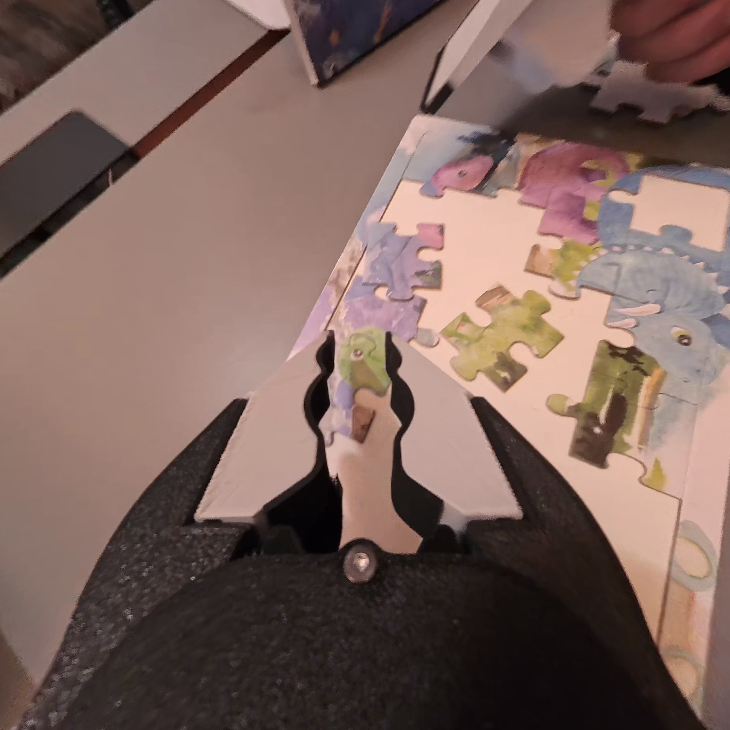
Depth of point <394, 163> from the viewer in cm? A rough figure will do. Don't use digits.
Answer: twenty-two centimetres
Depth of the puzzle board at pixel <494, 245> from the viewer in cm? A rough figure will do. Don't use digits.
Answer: nineteen centimetres
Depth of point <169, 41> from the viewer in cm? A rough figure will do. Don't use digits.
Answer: thirty centimetres
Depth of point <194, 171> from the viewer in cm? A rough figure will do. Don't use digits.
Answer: twenty-four centimetres
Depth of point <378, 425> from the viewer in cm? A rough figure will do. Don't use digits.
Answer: sixteen centimetres
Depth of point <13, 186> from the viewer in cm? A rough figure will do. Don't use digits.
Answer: twenty-six centimetres
